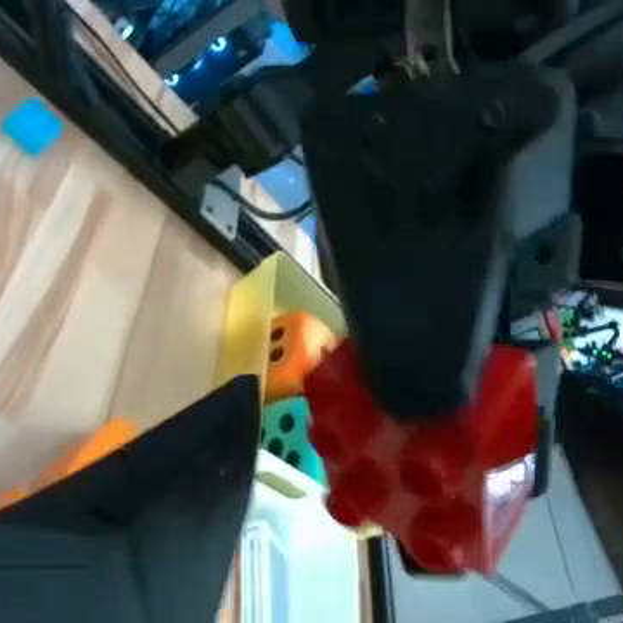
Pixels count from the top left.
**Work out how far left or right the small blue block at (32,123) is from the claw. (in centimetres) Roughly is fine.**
Around 27 cm to the left.

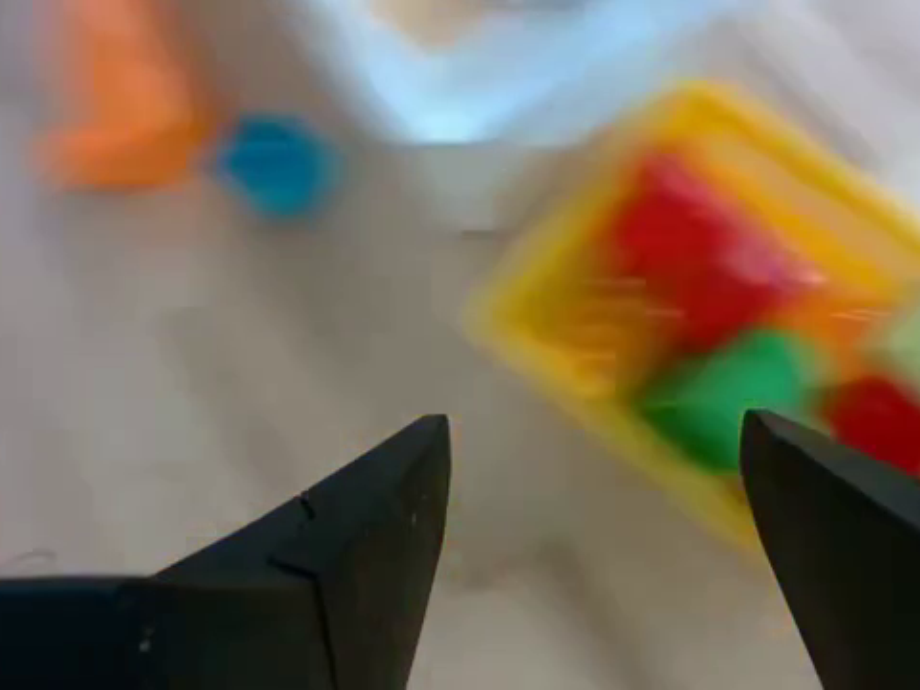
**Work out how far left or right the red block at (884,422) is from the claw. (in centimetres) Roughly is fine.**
Around 9 cm to the right.

